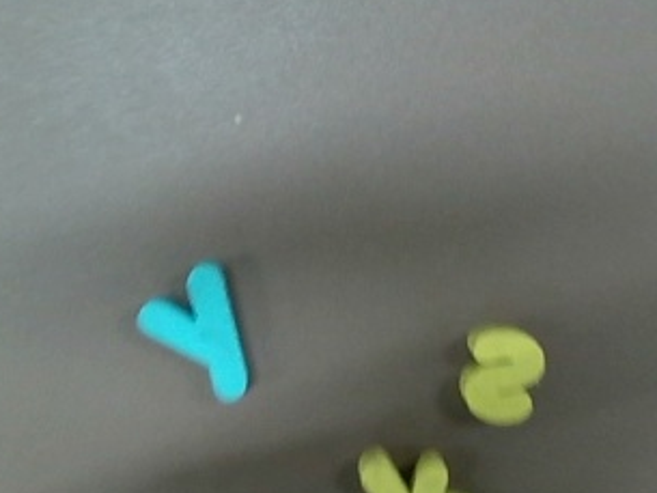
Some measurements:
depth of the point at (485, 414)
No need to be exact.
Approx. 215 mm
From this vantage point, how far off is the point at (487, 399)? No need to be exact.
Approx. 215 mm
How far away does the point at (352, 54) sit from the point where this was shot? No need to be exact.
Approx. 207 mm
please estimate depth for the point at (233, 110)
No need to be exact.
Approx. 208 mm
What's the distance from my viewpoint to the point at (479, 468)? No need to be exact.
Approx. 224 mm
